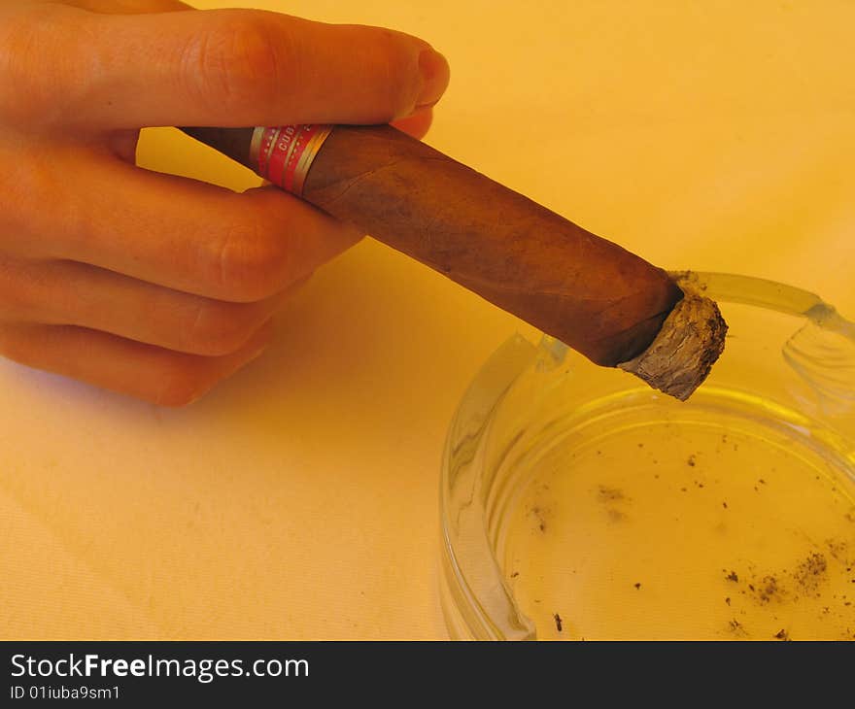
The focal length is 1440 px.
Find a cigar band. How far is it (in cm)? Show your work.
Pixel: (287, 153)
Edge pixels: (256, 170), (331, 128)
Span in the image = √((331 − 256)² + (170 − 128)²) = 86 px
Real span ≈ 1.6 cm
Distance from the camera = focal length × real span / span in the image = 1440 × 1.6 / 86 = 26.8 cm
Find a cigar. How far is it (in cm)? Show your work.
Pixel: (493, 246)
Edge pixels: (182, 129), (718, 354)
Span in the image = √((718 − 182)² + (354 − 129)²) = 581 px
Real span ≈ 10.5 cm
Distance from the camera = focal length × real span / span in the image = 1440 × 10.5 / 581 = 26.0 cm
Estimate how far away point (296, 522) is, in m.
0.290
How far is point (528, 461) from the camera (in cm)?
31.0
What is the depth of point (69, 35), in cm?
25.6
